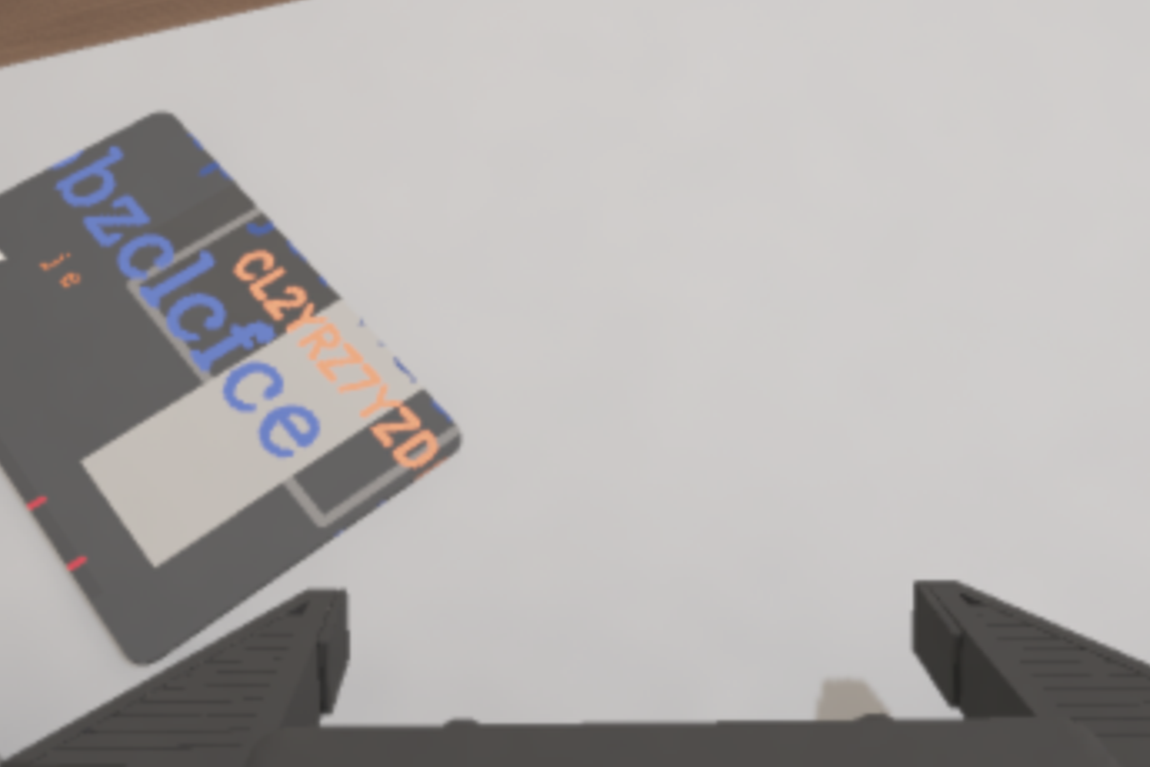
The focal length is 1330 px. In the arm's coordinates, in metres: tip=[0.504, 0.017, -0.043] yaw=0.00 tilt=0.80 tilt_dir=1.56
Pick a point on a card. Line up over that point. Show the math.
Card: at (165, 378)
Spot straight below the gripper: (622, 665)
Gap right in the picture ≈ -0.065 m
Gap up in the picture ≈ 0.044 m
Picture right, in the arm's axes = (cos(yaw), sin(yaw)) = (cos(0.00), sin(0.00)) = (1.000, 0.000)
Picture up, in the arm's axes = (-sin(yaw), cos(yaw)) = (0.000, 1.000)
Move = gap right · picture right + gap up · picture up = -0.065 · (1.000, 0.000) + 0.044 · (0.000, 1.000) = (-0.065, 0.044) m
New position = tip + move = (0.504, 0.017) + (-0.065, 0.044) = (0.439, 0.061) m
Length of the move = √((-0.065)² + 0.044²) = 0.078 m
Lined up before moving (within 0.02 m)? 0.078 ≥ 0.02, so no
